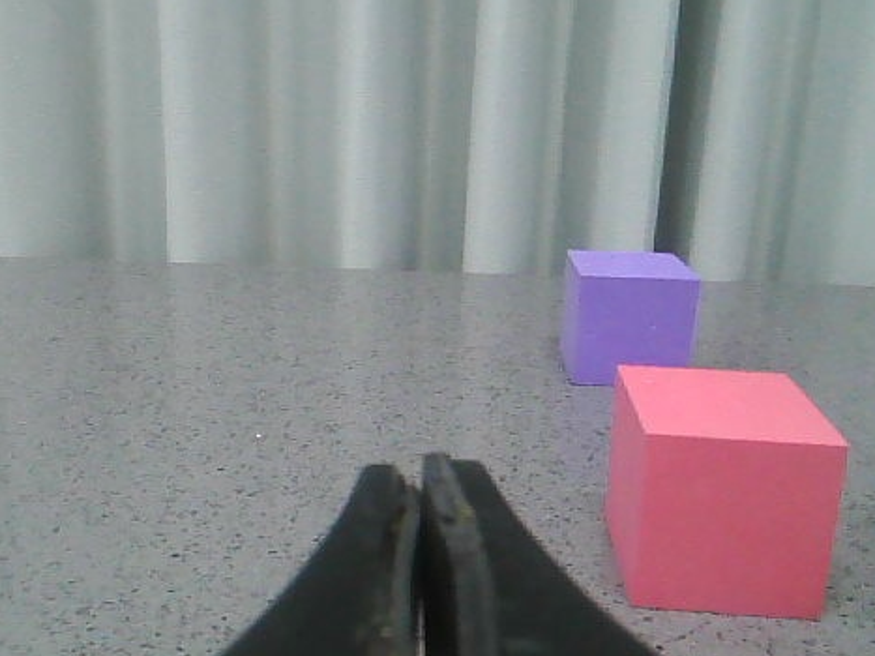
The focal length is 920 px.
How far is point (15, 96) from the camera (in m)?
0.681
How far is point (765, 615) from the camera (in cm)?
29.3
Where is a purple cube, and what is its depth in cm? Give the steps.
Location: (630, 308)
Edge pixels: (563, 316), (694, 320)
Span in pixels = sqrt((694 - 563)**2 + (320 - 316)**2) = 131 px
Real span ~ 6.8 cm
Depth = focal length * real span / span in pixels = 920 * 6.8 / 131 = 47.8 cm
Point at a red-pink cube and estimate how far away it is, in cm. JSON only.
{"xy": [726, 482], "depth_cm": 28.1}
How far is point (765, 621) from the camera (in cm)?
29.1
